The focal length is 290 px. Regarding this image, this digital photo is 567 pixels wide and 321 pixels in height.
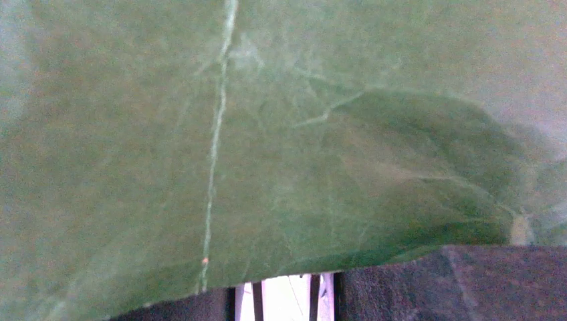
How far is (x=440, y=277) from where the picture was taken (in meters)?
0.037

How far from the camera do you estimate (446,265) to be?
0.116 feet

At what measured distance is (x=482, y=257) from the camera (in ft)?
0.112

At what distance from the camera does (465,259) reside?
34mm

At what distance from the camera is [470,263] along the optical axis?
34 mm

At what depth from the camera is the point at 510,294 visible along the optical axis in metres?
0.031

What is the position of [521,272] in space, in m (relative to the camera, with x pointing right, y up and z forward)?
(0.027, -0.013, 0.033)

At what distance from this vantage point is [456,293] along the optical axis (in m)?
0.034

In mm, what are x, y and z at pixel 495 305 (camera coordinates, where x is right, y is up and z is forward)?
(22, -15, 31)

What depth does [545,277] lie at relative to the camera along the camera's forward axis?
3.3cm

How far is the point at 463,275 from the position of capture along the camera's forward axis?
0.033 metres
